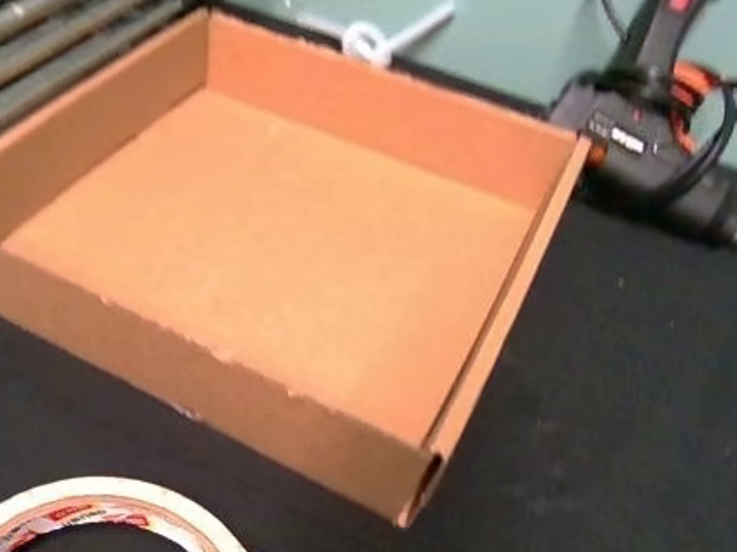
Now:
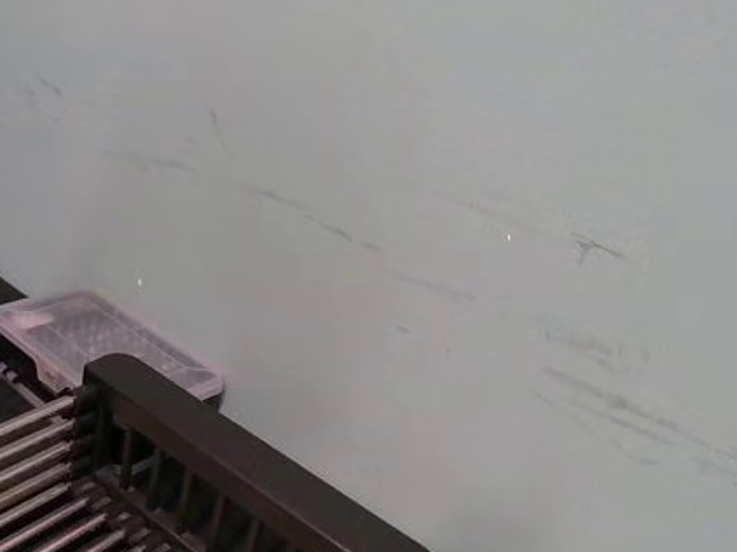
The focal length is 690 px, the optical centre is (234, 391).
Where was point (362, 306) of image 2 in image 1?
out of view
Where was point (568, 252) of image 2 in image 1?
out of view
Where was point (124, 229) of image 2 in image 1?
out of view
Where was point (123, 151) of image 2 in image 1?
out of view
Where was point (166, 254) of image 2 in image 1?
out of view
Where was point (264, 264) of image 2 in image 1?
out of view
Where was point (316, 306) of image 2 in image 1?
out of view
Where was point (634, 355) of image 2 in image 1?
out of view
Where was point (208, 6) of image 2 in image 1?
out of view
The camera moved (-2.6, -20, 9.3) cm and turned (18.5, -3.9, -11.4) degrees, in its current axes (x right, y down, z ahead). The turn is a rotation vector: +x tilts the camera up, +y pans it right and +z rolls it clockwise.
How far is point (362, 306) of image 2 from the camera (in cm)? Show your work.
In image 1: out of view, so can't triangulate
Depth ~ 38.1 cm
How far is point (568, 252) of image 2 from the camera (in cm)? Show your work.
In image 1: out of view, so can't triangulate
Depth ~ 29.7 cm
